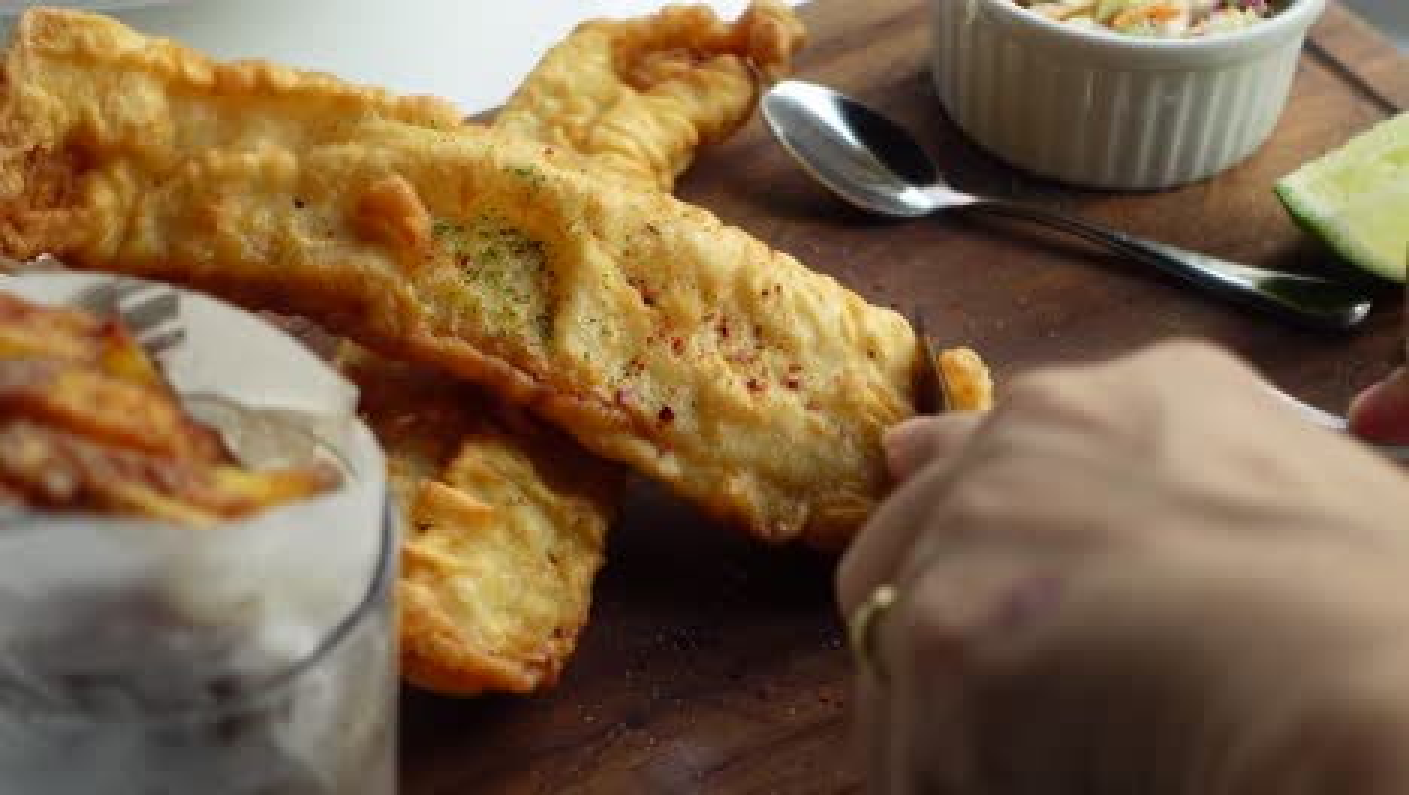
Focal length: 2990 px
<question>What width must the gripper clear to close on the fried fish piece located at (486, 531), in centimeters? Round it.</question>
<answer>5 cm.</answer>
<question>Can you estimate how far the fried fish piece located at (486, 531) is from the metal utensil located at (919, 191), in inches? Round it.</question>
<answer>7 in.</answer>
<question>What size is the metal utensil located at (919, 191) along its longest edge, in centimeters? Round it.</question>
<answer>15 cm.</answer>
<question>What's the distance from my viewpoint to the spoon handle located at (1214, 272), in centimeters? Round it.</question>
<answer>69 cm.</answer>
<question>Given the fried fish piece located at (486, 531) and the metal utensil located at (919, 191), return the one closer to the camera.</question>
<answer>The fried fish piece.</answer>
